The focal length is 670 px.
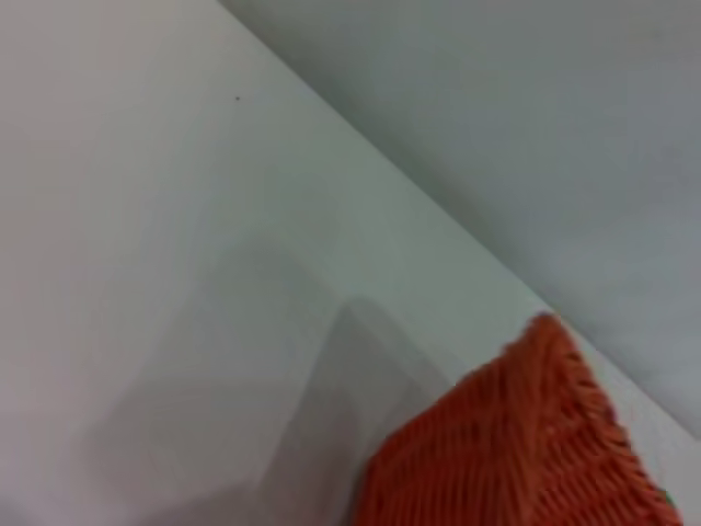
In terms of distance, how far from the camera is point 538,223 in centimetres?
45.9

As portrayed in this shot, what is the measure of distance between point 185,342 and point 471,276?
0.241m

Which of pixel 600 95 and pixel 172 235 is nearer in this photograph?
pixel 172 235

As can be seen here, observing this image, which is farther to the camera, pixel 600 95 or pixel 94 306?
pixel 600 95

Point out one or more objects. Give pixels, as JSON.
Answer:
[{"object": "basket", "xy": [514, 449]}]

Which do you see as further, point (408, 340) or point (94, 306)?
point (408, 340)

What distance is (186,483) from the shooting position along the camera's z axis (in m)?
0.231

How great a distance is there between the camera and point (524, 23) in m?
0.338

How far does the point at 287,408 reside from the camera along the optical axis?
0.277 metres

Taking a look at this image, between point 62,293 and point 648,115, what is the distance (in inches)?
12.36

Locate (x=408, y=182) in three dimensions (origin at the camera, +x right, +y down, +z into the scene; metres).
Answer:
(0.041, -0.053, 0.426)

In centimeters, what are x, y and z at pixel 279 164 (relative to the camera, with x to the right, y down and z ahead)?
(-3.2, -5.0, 33.2)

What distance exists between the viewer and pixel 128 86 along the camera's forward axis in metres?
0.277

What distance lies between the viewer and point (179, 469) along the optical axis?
230 millimetres

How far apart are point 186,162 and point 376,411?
14.5 centimetres

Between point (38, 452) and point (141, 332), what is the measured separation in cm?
5.4

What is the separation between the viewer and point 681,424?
0.667 m

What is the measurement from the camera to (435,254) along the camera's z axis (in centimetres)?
41.7
